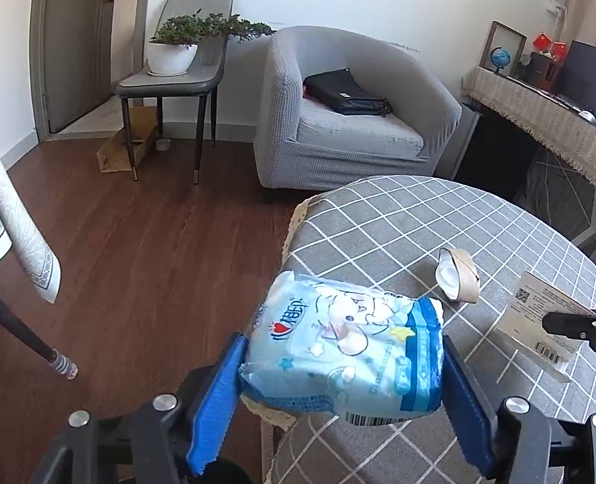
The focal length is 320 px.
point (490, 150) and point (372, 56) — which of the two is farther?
point (490, 150)

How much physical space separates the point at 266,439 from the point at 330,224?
0.53m

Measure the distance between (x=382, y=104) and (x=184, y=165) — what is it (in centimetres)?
93.3

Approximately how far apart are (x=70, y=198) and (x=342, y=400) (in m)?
1.50

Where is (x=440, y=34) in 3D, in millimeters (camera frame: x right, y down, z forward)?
(695, -1092, 1304)

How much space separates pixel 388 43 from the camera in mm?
1360

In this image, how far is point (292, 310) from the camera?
119mm

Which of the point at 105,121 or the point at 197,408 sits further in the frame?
the point at 105,121

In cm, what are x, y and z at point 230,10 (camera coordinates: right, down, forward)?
(-35.2, -107.4, 120.2)

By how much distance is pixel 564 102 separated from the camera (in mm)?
991

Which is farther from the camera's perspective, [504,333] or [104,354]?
[104,354]

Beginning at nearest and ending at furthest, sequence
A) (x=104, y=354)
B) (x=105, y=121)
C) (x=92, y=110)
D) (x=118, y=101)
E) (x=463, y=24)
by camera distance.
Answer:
1. (x=104, y=354)
2. (x=463, y=24)
3. (x=105, y=121)
4. (x=92, y=110)
5. (x=118, y=101)

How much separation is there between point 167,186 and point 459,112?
119.4cm

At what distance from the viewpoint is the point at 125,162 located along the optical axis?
1.36 metres

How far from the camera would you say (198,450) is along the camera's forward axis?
0.07 meters

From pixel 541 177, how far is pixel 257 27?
5.386ft

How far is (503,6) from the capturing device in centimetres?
112.8

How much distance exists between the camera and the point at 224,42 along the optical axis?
1.24 metres

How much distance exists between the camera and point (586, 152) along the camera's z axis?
0.73 meters

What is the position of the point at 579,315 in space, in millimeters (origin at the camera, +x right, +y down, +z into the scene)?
(205, 52, 165)

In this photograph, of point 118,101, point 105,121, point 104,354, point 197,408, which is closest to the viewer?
point 197,408

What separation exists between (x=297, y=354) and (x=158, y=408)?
48 mm

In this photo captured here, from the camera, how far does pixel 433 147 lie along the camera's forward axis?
111.8 cm
